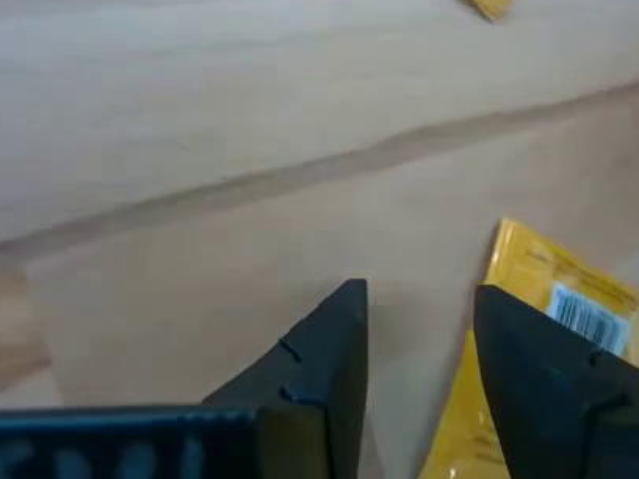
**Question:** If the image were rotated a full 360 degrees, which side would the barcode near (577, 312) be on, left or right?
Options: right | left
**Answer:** right

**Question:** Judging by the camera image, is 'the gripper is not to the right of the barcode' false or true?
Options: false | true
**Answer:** true

